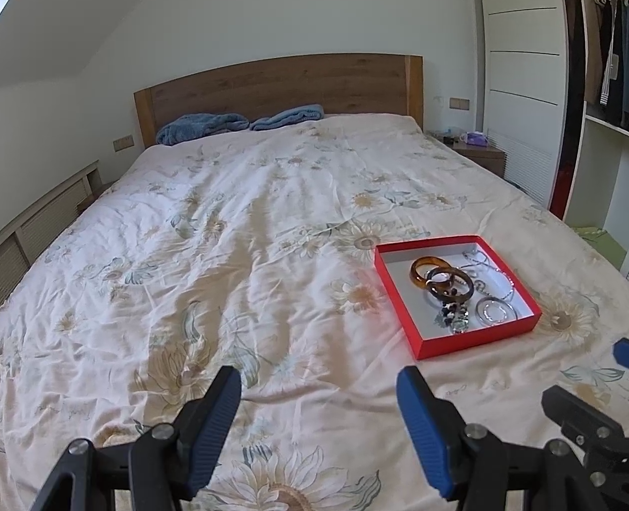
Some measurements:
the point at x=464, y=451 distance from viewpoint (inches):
2.6
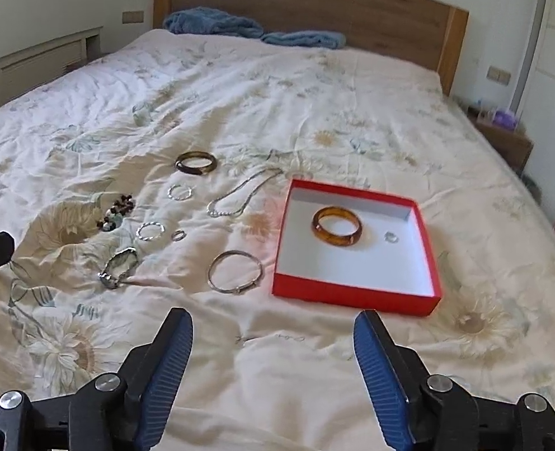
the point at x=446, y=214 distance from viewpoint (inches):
22.1
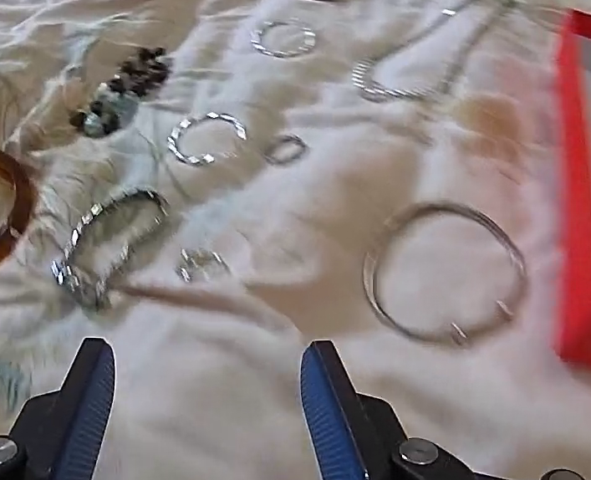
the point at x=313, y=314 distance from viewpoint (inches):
7.8
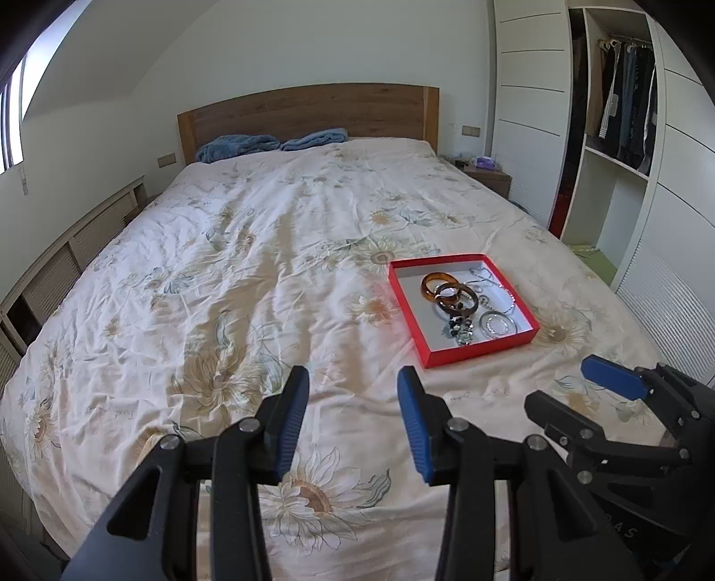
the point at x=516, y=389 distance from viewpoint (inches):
12.5
